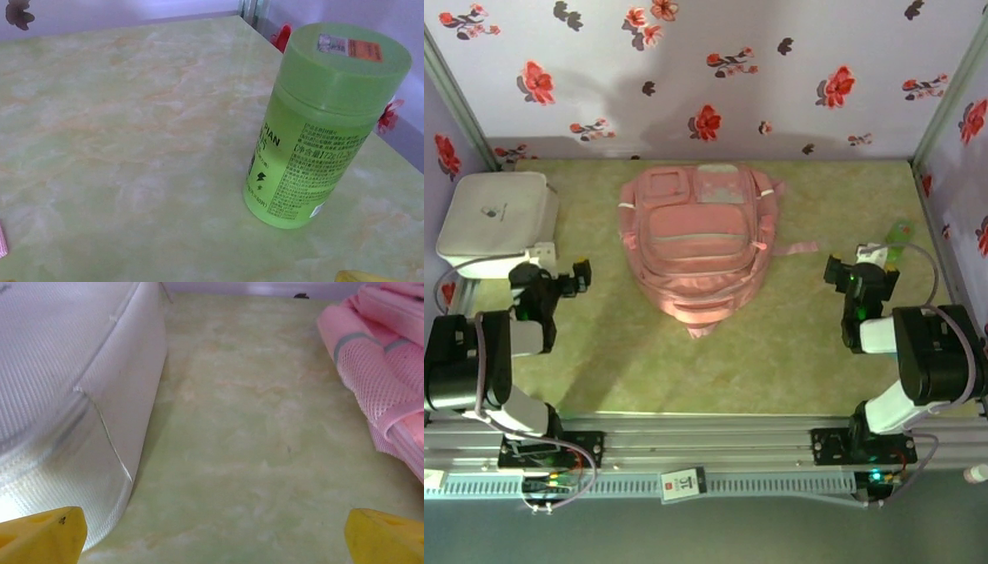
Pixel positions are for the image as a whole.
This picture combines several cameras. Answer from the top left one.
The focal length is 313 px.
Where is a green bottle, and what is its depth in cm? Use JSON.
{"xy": [311, 160], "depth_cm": 15.0}
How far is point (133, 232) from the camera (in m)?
0.19
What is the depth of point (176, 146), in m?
0.25
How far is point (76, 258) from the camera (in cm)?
17.9
